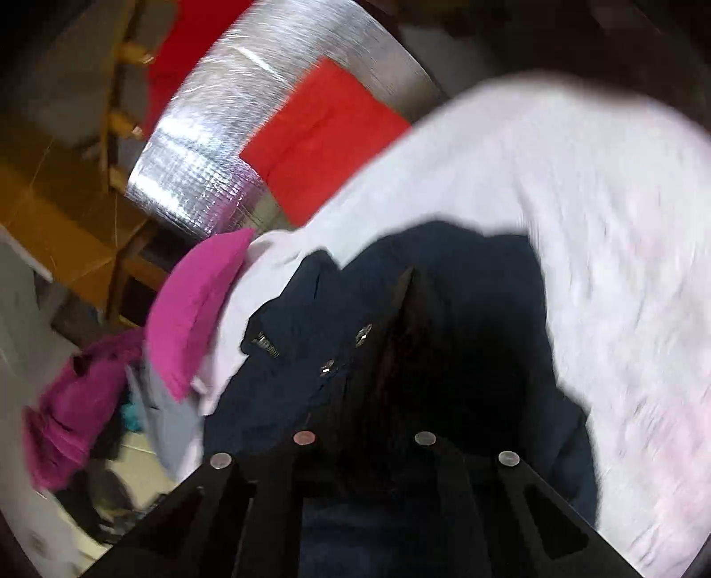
Depth to the spot at (273,206), please. (Unit: mm)
Answer:
919
How far away from the viewer does the spot at (246,284) sit in mm?
Answer:
573
Find the depth of the spot at (133,351). (Unit: mm)
Answer:
717
Now find how far the spot at (246,284) is from the spot at (396,164). (Unit: mm)
Answer:
400
how far away is the spot at (133,351) from the spot at (273,206)
(Unit: mm)
Answer:
739
